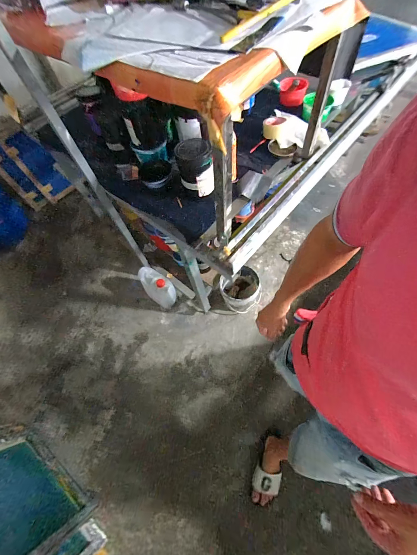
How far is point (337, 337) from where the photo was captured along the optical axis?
358 millimetres

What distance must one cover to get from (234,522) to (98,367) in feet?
2.92

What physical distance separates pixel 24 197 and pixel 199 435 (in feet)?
5.87

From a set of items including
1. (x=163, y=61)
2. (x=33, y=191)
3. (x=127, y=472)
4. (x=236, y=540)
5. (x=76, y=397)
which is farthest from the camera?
(x=33, y=191)

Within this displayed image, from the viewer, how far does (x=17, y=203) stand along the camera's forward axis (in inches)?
66.18

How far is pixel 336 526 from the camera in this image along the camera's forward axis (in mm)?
985

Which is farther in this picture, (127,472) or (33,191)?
(33,191)

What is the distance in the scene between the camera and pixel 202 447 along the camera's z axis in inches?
46.66

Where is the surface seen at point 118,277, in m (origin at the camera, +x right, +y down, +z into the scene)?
(-0.540, -0.008, 1.554)

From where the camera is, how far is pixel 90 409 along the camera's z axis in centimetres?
128.1

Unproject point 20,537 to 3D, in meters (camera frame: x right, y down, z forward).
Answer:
(-0.587, 0.811, 0.864)

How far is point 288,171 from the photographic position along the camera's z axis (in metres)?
0.83

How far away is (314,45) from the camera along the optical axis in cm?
47.1

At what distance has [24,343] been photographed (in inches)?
56.29

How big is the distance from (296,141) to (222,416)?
1217mm

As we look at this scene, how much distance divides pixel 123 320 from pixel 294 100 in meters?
1.35

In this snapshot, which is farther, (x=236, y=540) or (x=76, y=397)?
(x=76, y=397)

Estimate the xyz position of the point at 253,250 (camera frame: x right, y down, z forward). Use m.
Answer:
(0.129, -0.080, 0.714)

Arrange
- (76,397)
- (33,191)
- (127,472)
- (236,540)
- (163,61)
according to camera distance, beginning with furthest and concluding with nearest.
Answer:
(33,191), (76,397), (127,472), (236,540), (163,61)

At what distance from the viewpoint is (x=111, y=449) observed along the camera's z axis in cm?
119.5

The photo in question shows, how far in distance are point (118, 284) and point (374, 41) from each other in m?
1.71

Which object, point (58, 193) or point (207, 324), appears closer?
point (207, 324)

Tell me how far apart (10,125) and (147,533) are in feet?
6.94
